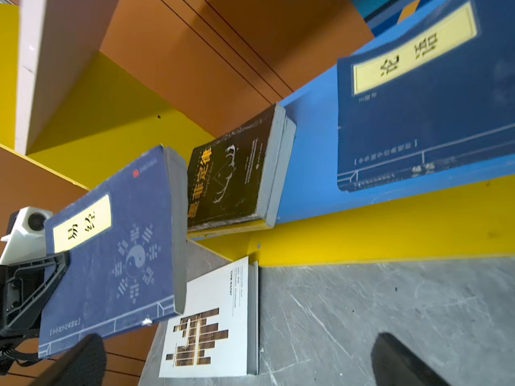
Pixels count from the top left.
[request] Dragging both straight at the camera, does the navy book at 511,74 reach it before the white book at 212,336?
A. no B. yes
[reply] B. yes
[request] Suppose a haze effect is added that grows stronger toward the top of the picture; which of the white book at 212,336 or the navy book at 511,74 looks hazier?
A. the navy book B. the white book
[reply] A. the navy book
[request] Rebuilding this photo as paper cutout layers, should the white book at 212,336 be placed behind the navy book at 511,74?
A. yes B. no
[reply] A. yes
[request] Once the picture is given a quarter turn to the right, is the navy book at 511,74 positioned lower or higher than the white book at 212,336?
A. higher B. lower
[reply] B. lower
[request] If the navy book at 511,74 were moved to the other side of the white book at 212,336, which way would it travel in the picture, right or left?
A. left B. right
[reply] A. left
